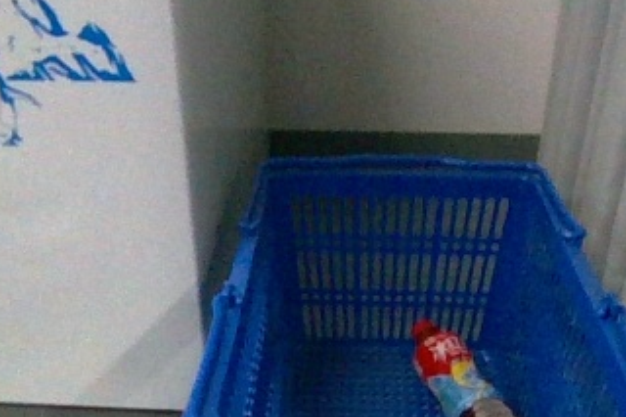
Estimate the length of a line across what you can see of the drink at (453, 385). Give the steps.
True span ≈ 5.3 cm
Edge pixels: (437, 397), (477, 369)
Span in the image = √((477 - 437)² + (397 - 369)²) = 49 px
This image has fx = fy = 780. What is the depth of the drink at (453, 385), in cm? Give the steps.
Distance from the camera = focal length × true span / span in the image = 780 × 5.3 / 49 = 84.4 cm
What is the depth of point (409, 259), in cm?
91.4
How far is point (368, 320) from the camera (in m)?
0.955
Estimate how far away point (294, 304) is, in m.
0.911
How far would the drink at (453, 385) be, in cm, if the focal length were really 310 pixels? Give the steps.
Distance from the camera = focal length × true span / span in the image = 310 × 5.3 / 49 = 33.5 cm
